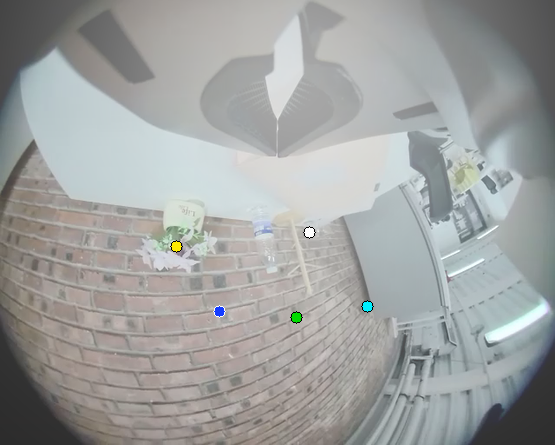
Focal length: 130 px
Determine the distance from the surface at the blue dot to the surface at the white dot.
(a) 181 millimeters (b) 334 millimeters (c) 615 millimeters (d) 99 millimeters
(c) 615 millimeters
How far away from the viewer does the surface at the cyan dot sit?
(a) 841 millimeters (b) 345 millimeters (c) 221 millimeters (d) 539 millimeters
(a) 841 millimeters
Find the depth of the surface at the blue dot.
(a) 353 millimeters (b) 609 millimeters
(a) 353 millimeters
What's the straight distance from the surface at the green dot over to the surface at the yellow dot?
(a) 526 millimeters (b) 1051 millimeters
(a) 526 millimeters
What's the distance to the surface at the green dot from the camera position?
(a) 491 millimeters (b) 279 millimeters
(a) 491 millimeters
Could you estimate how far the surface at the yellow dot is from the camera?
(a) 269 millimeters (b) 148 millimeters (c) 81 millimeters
(a) 269 millimeters
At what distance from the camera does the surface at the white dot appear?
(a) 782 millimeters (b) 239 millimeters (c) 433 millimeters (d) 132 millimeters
(a) 782 millimeters
